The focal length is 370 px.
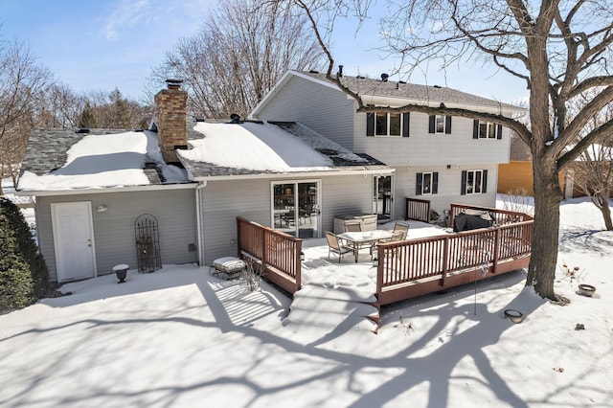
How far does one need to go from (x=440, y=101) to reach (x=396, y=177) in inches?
144

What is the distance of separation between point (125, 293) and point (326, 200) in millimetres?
6620

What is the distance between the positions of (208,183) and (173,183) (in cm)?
93

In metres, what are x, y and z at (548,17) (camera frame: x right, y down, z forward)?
(4.92, -3.79, 7.45)

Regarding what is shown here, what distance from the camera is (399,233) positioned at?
31.9ft

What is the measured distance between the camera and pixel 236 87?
28031 mm

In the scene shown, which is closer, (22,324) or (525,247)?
(22,324)

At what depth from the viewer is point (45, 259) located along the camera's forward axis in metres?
8.52

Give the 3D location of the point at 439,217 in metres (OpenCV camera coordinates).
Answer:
(5.96, 0.62, 16.48)

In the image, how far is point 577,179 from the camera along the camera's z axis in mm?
18094

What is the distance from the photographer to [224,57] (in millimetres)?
27797

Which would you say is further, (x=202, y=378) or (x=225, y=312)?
(x=225, y=312)

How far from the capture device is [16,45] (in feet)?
67.5

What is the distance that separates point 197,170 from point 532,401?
8.05 meters

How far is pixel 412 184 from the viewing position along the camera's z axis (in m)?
16.1

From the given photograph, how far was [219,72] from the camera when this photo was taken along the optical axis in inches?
1091

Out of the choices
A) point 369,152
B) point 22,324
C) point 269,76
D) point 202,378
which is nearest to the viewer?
point 202,378

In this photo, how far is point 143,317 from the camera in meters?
6.77

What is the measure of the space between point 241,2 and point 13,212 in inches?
934

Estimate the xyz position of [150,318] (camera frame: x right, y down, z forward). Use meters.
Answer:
(-2.86, 2.10, 6.73)

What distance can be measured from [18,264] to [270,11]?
7662 millimetres

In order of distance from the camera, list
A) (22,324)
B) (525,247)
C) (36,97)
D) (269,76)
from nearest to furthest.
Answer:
(22,324) < (525,247) < (36,97) < (269,76)

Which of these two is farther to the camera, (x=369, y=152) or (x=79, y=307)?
(x=369, y=152)
